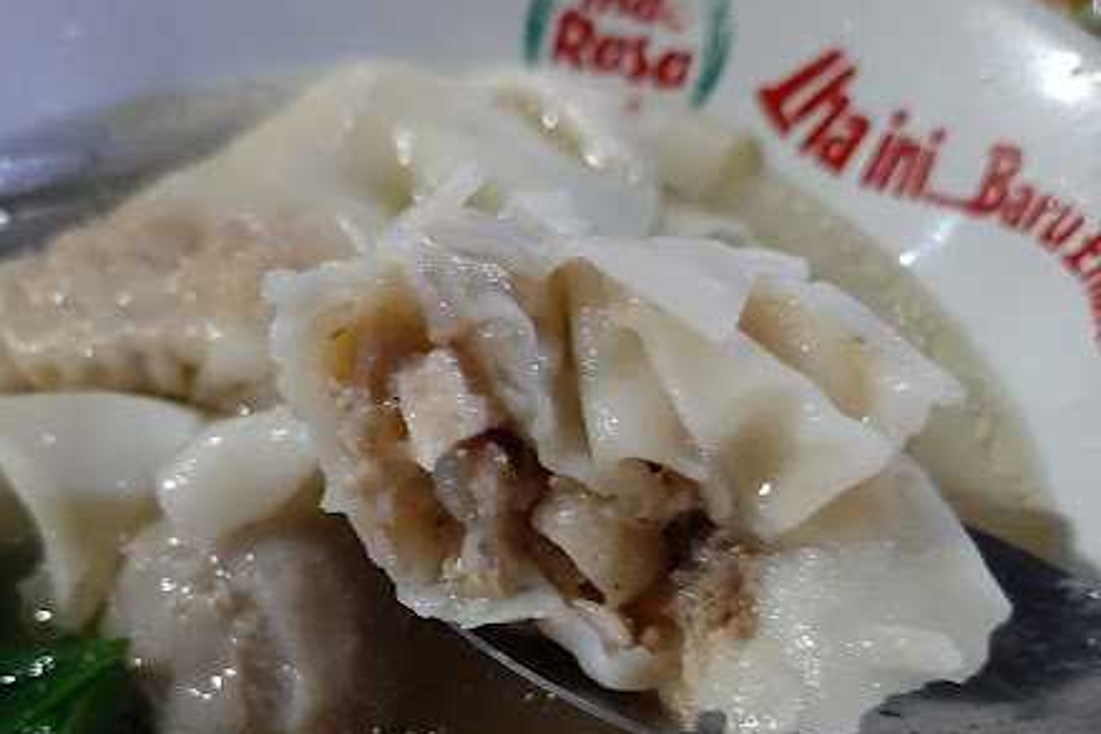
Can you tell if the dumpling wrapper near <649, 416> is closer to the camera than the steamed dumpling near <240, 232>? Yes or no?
Yes
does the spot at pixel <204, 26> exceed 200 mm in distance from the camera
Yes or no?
Yes
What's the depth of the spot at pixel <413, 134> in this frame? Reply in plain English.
From the viewpoint of this photo, the spot at pixel <413, 134> is 251 mm away.
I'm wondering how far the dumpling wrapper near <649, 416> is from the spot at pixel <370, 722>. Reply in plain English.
Measured in 3D, the distance from the spot at pixel <370, 722> to the dumpling wrapper near <649, 416> is 44 mm.
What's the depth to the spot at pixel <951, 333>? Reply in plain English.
The z-distance from the camera to the spot at pixel <951, 333> is 231 mm.
